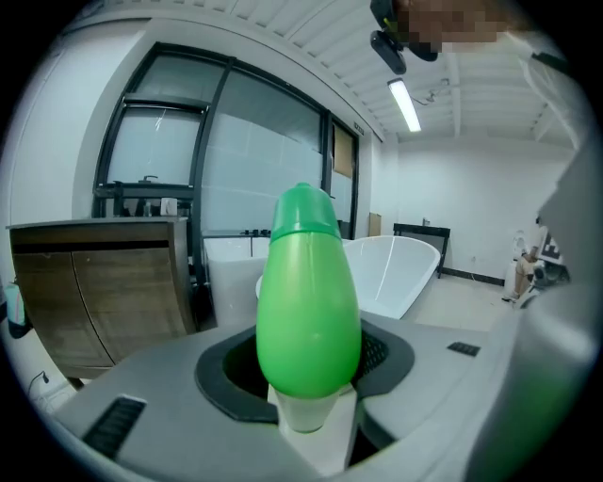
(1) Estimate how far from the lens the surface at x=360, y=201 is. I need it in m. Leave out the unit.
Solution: 2.46
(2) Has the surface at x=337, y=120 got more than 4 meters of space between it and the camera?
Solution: no
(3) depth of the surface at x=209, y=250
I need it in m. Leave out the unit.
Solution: 0.73
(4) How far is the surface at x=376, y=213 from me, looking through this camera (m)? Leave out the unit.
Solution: 2.50
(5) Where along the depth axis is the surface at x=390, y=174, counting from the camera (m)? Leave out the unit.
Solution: 2.49
